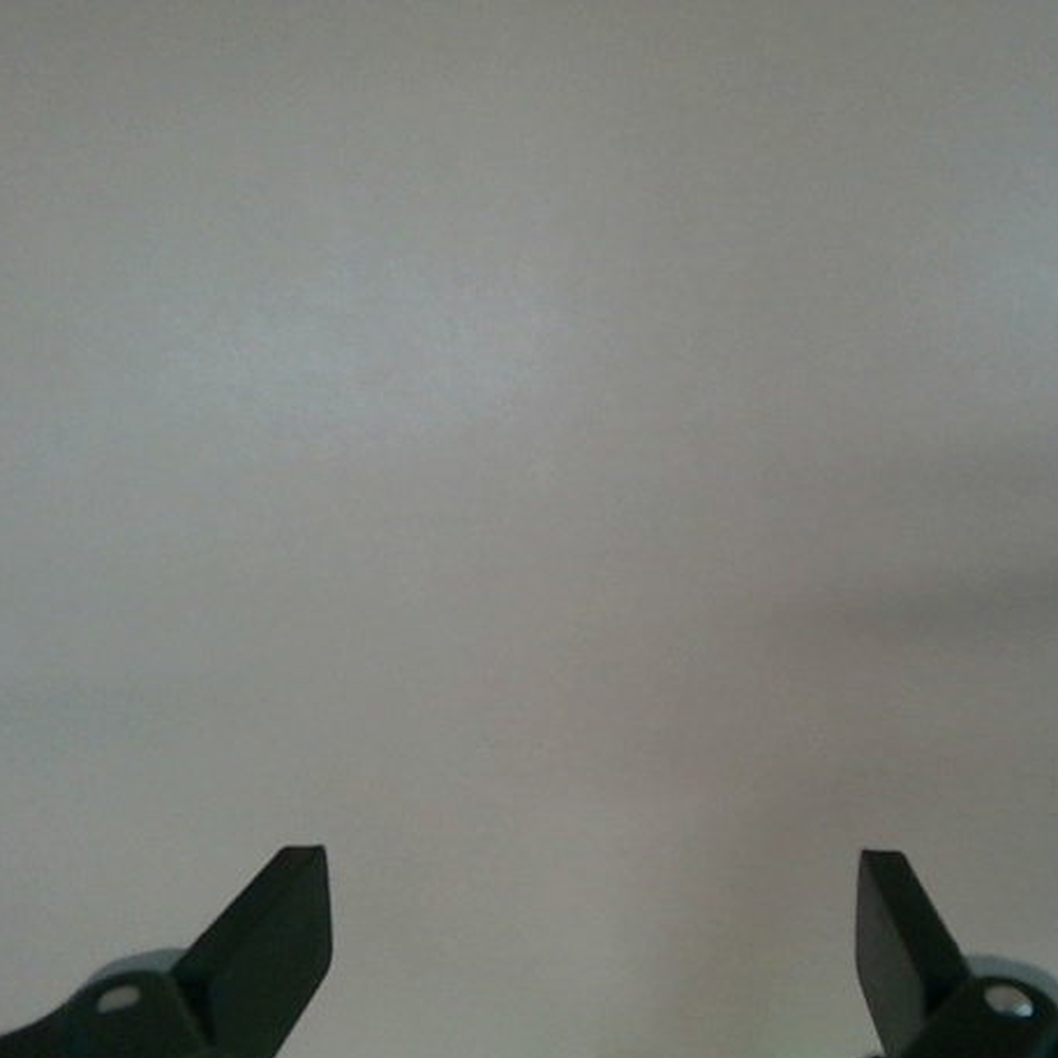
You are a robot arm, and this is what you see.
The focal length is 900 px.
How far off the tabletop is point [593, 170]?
about 0.000 meters
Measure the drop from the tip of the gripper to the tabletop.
about 0.451 meters
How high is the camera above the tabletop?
about 0.600 meters
